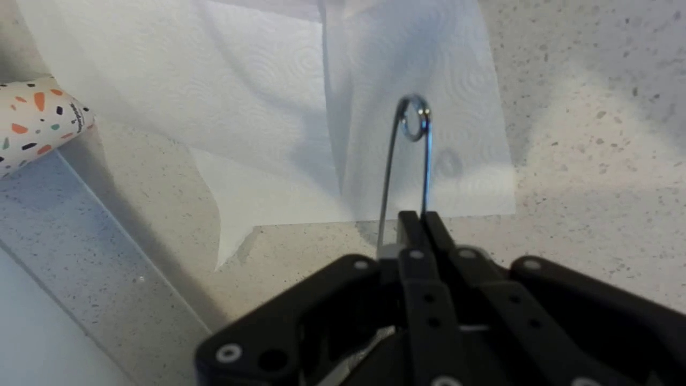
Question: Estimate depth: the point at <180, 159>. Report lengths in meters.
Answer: 0.381 meters.

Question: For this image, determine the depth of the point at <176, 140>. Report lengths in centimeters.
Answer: 36.0 centimeters.

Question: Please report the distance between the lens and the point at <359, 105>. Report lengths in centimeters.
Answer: 26.9 centimeters.

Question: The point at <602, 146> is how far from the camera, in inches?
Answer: 8.8 inches.

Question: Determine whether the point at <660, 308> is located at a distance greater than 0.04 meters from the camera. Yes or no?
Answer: Yes.

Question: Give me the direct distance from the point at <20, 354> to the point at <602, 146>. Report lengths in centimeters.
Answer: 53.9 centimeters.

